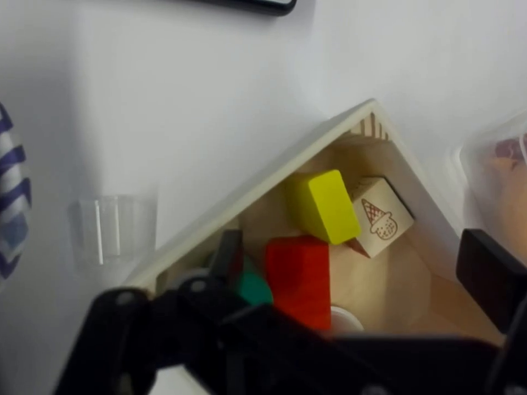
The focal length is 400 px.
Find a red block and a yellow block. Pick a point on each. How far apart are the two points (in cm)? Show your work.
Red block: pixel (295, 254), depth ≈ 19.8 cm
Yellow block: pixel (320, 206), depth ≈ 17.2 cm
Gap in the image plane ≈ 2.6 cm
Depth gap = 19.8 - 17.2 = 2.6 cm
Distance = √(gap in the image plane² + depth gap²) = √(2.6² + 2.6²) = 3.7 cm
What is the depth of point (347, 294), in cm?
23.5
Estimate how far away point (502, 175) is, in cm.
22.7
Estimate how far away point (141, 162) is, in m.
0.22
